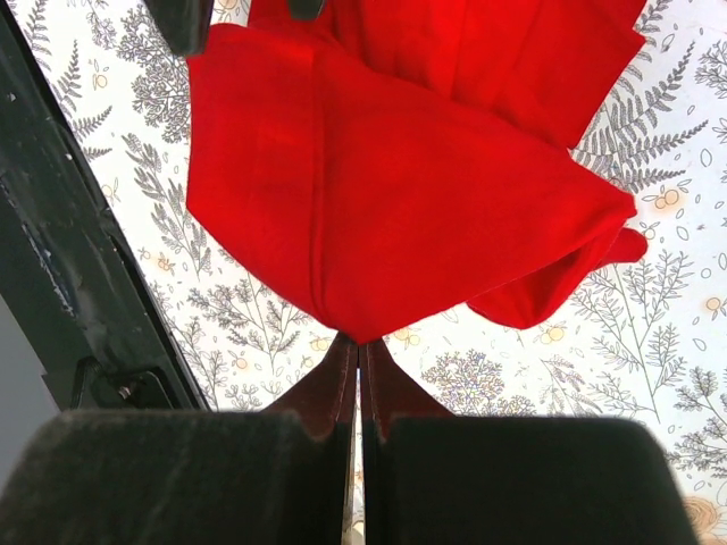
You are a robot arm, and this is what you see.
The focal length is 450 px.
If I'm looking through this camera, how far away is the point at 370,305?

152 mm

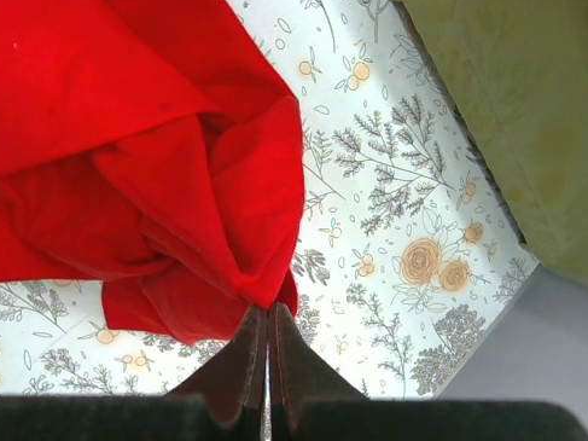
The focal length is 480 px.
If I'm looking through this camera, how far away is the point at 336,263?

357 mm

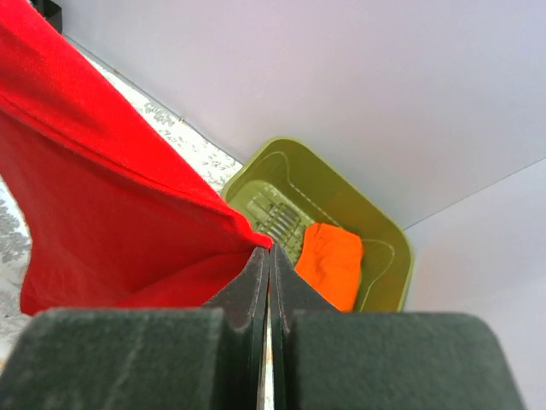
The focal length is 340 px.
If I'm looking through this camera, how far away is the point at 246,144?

784 mm

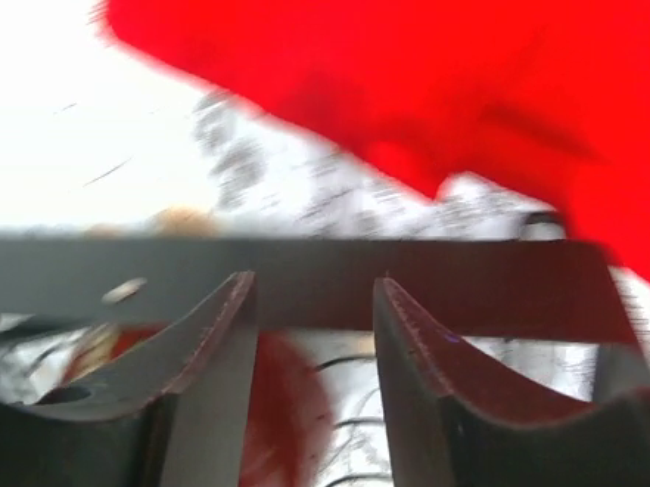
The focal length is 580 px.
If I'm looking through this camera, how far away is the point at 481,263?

194 mm

